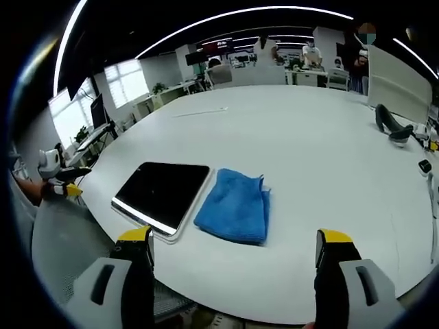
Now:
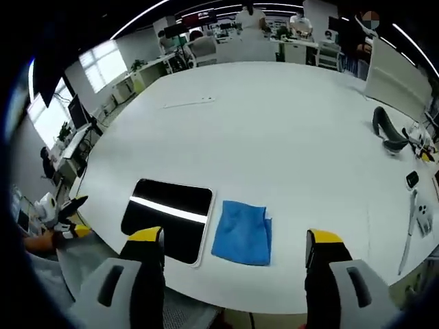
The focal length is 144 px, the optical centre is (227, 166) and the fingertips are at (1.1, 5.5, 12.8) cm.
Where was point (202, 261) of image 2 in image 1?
[182, 233]
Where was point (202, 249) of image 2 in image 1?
[185, 220]
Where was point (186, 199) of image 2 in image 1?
[183, 176]
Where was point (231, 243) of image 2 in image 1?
[220, 212]
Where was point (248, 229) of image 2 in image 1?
[242, 198]
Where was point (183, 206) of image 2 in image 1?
[178, 181]
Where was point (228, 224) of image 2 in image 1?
[220, 192]
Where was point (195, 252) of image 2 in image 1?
[177, 223]
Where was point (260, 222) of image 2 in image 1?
[257, 191]
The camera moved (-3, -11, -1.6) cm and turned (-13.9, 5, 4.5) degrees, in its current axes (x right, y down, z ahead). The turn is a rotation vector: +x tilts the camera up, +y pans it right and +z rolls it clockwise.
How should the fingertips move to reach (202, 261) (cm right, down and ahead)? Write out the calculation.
Match in image 1: (182, 233)
Lens distortion: too large to triangulate
Depth by eye ≈ 21.3 cm
Right of the camera ≈ -4.5 cm
Down from the camera ≈ 16.9 cm
Offset = (right, down, depth) - fingertips = (-4.5, 16.9, 21.3) - (1.1, 5.5, 12.8) = (-5.6, 11.4, 8.5) cm
Between the fingers? no
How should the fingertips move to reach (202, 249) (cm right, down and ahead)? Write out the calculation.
Match in image 1: (185, 220)
Lens distortion: too large to triangulate
Depth by eye ≈ 22.3 cm
Right of the camera ≈ -4.6 cm
Down from the camera ≈ 14.7 cm
Offset = (right, down, depth) - fingertips = (-4.6, 14.7, 22.3) - (1.1, 5.5, 12.8) = (-5.7, 9.2, 9.5) cm
Between the fingers? no
